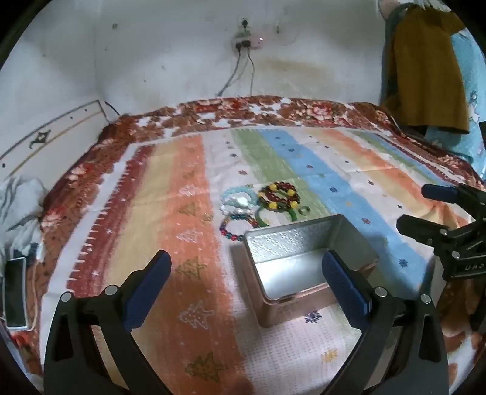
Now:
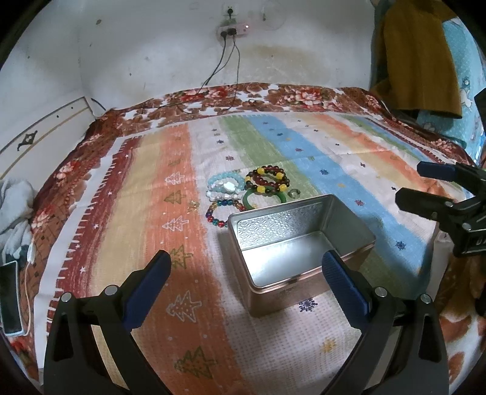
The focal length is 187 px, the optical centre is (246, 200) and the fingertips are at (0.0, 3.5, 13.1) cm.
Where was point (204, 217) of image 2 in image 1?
[218, 230]
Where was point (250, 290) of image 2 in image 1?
[262, 301]
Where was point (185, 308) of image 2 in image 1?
[197, 316]
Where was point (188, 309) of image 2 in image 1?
[200, 317]
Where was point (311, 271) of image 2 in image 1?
[318, 286]
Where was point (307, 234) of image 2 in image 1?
[316, 250]
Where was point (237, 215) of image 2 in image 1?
[252, 231]
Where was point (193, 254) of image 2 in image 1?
[207, 265]
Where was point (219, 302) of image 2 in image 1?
[231, 311]
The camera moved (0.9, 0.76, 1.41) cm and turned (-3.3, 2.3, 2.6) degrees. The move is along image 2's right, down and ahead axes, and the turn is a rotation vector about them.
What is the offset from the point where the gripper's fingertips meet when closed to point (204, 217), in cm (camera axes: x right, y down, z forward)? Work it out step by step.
Match in image 1: (218, 230)
Lens distortion: small
Corrected for the turn = (218, 230) rotated by (3.3, -2.3, -2.6) degrees = (212, 221)
Parallax in x = 212 − 204 = 8 px, too small to triangulate
Depth ≈ 29.0 cm
Right of the camera = (x − centre x) × depth / focal length = (204 − 246) × 29.0 / 187 = -6.5 cm
Down from the camera = (y − centre y) × depth / focal length = (217 − 200) × 29.0 / 187 = 2.6 cm
From the fingertips = (right, down, depth) − fingertips = (-6.5, 2.6, 29.0) − (0.0, 3.5, 13.1) = (-6.5, -0.9, 15.9) cm
Is that point where the fingertips would close? no
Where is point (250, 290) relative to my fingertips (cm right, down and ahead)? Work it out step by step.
Match in image 1: (262, 301)
Lens distortion: too large to triangulate
Depth ≈ 13.6 cm
Right of the camera ≈ 0.3 cm
Down from the camera ≈ 7.1 cm
From the fingertips = (right, down, depth) − fingertips = (0.3, 7.1, 13.6) − (0.0, 3.5, 13.1) = (0.3, 3.6, 0.5) cm
Is that point where the fingertips would close? no
